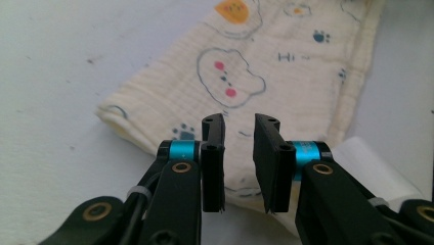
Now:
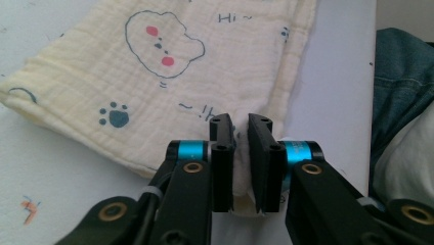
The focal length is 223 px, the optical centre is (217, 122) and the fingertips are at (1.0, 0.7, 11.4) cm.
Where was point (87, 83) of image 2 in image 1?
[165, 106]
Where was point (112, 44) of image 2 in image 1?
[186, 75]
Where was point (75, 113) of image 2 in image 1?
[154, 130]
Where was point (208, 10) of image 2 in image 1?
[269, 49]
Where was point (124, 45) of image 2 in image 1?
[195, 76]
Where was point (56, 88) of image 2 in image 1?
[141, 108]
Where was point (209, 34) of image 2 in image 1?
[269, 71]
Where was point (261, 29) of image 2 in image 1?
[319, 69]
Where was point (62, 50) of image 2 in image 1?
[147, 78]
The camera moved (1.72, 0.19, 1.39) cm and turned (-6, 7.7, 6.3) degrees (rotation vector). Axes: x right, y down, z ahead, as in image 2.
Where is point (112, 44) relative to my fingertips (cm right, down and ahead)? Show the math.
In image 1: (186, 75)
Lens distortion: small
Corrected for the turn = (186, 75) rotated by (6, -7.7, -6.3) degrees = (147, 54)
Disparity in x = 147 - 112 = 35 px
Pixels from centre = 147 - 217 = -70 px
Depth = (focal length * move right - pixels from centre * move ahead) / disparity = (223 * 1.72 - (-70) * 1.39) / 35 = (383.56 - (-97.3)) / 35 = 480.86 / 35 = 13.7 cm
Right of the camera = (x - centre x) * depth / focal length = (112 - 217) * 13.7 / 223 = -6.5 cm
Down from the camera = (y - centre y) * depth / focal length = (44 - 122) * 13.7 / 223 = -4.8 cm
Offset = (right, down, depth) - fingertips = (-6.5, -4.8, 13.7) - (1.0, 0.7, 11.4) = (-7.5, -5.5, 2.3) cm
Between the fingers? no
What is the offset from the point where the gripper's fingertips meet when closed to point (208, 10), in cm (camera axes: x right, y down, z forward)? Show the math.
In image 1: (269, 49)
Lens distortion: small
Corrected for the turn = (269, 49) rotated by (6, -7.7, -6.3) degrees = (230, 20)
Disparity in x = 230 - 208 = 22 px
Pixels from centre = 230 - 217 = 13 px
Depth = (focal length * move right - pixels from centre * move ahead) / disparity = (223 * 1.72 - 13 * 1.39) / 22 = (383.56 - 18.07) / 22 = 365.49 / 22 = 16.6 cm
Right of the camera = (x - centre x) * depth / focal length = (208 - 217) * 16.6 / 223 = -0.7 cm
Down from the camera = (y - centre y) * depth / focal length = (10 - 122) * 16.6 / 223 = -8.3 cm
Offset = (right, down, depth) - fingertips = (-0.7, -8.3, 16.6) - (1.0, 0.7, 11.4) = (-1.7, -9.0, 5.2) cm
Between the fingers? no
